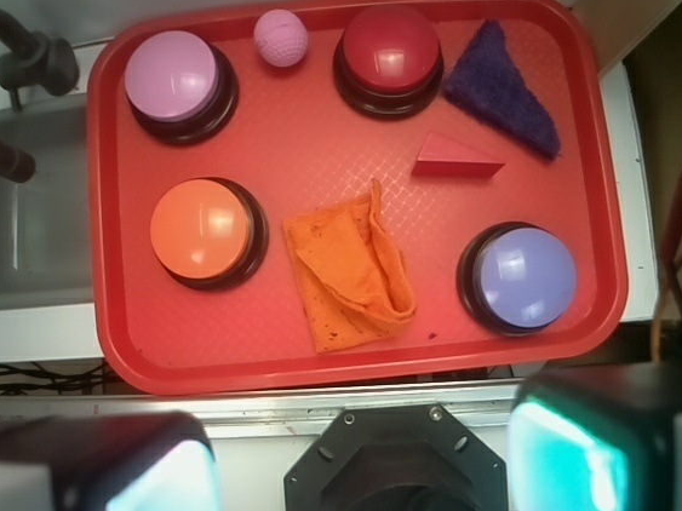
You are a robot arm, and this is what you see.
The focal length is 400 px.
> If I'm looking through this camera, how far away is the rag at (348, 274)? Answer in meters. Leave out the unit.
0.281
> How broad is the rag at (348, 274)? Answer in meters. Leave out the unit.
0.079
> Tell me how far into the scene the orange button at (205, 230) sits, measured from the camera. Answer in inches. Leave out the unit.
10.9
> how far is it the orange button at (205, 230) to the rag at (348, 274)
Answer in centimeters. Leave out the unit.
10.4
